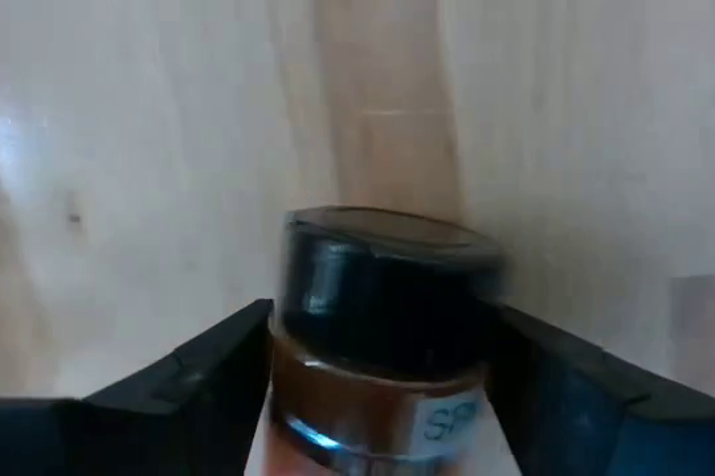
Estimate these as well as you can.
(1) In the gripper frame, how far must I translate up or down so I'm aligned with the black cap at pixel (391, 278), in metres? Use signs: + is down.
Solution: -0.023
